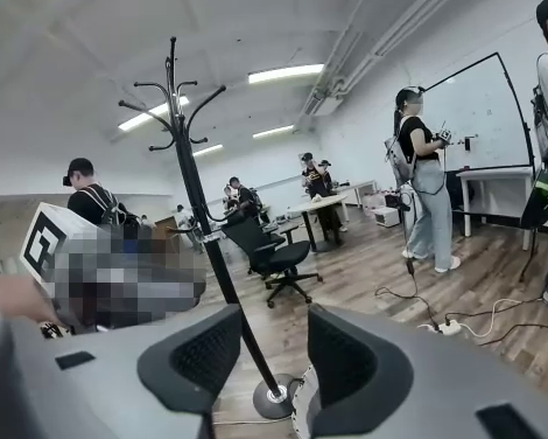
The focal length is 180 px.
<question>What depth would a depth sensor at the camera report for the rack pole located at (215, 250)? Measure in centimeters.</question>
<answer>63</answer>
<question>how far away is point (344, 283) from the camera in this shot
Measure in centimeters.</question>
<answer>168</answer>
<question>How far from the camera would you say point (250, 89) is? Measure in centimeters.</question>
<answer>334</answer>
